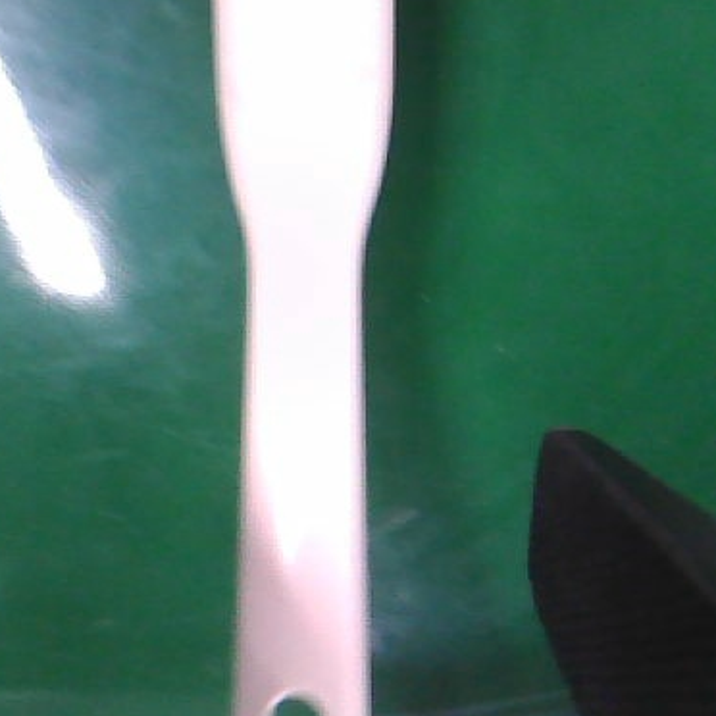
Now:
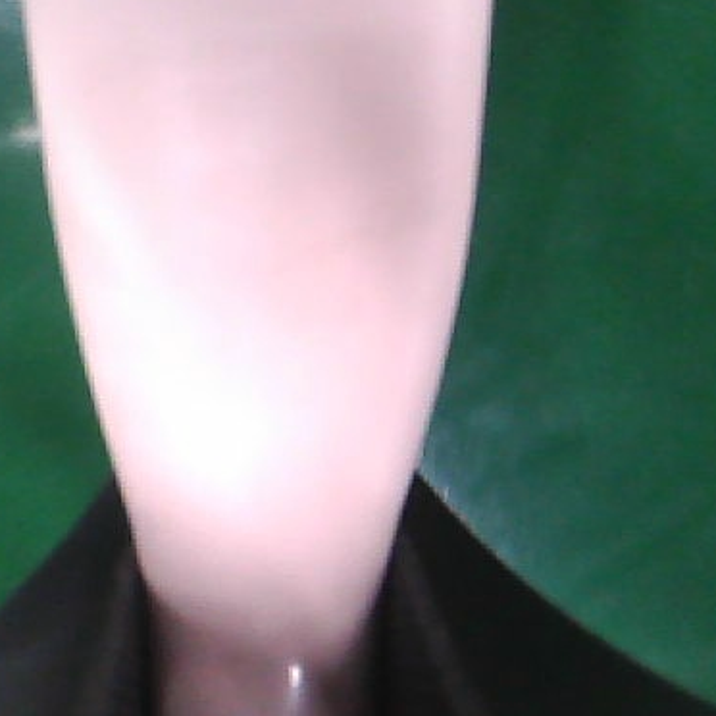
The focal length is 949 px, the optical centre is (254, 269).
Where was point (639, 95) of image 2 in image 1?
[531, 147]
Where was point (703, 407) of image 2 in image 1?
[597, 359]
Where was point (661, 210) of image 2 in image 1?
[552, 219]
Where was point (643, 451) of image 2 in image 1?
[561, 392]
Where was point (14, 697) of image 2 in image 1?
on the gripper
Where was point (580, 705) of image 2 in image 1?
on the gripper
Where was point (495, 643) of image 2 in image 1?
on the gripper
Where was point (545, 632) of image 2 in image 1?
on the gripper
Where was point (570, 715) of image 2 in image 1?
on the gripper
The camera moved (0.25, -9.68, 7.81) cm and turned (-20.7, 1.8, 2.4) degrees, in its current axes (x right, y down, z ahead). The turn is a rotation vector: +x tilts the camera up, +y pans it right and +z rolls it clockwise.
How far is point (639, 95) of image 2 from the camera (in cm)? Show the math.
Same point in image 1: (531, 147)
Lens distortion: small
Corrected for the turn = (531, 147) rotated by (20.7, -1.8, -2.4) degrees = (517, -246)
Shift in y = -246 − 95 = -341 px
Pixels from centre = -246 − 269 = -515 px
Depth = (focal length × move down − pixels from centre × move ahead) / shift = (949 × (-9.68) − (-515) × 7.81) / (-341) = (-9186.32 − (-4022.15)) / (-341) = -5164.17 / (-341) = 15.1 cm
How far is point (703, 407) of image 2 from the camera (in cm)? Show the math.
Same point in image 1: (597, 359)
Lens distortion: small
Corrected for the turn = (597, 359) rotated by (20.7, -1.8, -2.4) degrees = (571, -4)
Shift in y = -4 − 407 = -411 px
Pixels from centre = -4 − 269 = -273 px
Depth = (focal length × move down − pixels from centre × move ahead) / shift = (949 × (-9.68) − (-273) × 7.81) / (-411) = (-9186.32 − (-2132.13)) / (-411) = -7054.19 / (-411) = 17.2 cm
